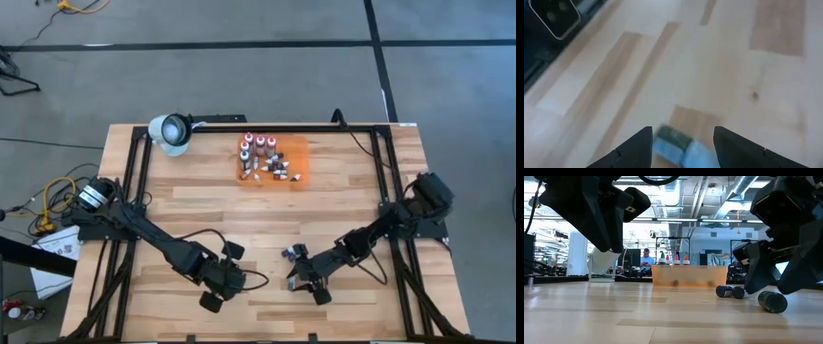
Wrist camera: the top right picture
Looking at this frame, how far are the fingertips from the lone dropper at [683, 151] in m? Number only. 0.011
